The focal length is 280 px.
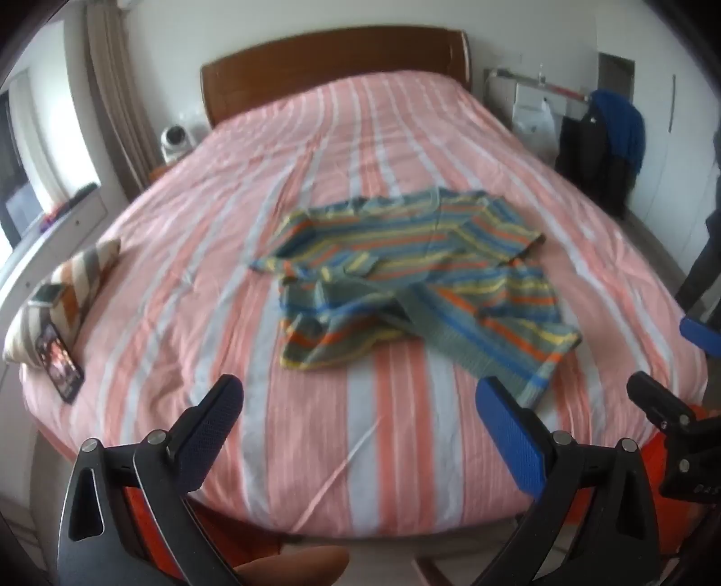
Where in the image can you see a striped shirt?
[405,279]

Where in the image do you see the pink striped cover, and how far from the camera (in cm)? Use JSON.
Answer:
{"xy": [392, 450], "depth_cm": 22.1}

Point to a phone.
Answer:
(58,361)

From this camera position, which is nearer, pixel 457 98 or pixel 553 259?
pixel 553 259

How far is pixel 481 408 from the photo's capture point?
0.101 metres

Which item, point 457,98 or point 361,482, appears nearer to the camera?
point 361,482

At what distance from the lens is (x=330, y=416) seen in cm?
24.6

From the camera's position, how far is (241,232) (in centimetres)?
48.0

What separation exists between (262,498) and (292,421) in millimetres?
89

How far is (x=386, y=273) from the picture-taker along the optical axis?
0.359m

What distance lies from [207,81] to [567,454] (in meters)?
2.194

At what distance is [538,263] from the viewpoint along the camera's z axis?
0.347 metres

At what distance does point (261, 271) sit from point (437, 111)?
1.256m

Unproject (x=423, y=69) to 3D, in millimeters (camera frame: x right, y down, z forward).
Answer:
(410, -1410, 1257)

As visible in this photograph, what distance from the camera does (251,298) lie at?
1.179 ft

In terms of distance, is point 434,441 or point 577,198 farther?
point 577,198

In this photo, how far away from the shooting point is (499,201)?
430 millimetres

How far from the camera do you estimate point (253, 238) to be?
0.461 meters

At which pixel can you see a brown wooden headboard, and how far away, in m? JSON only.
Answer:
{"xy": [334, 58], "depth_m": 1.214}

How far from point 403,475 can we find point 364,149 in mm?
803

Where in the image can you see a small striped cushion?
(77, 288)

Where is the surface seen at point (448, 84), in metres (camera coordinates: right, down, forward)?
(0.511, -1.197, 1.163)
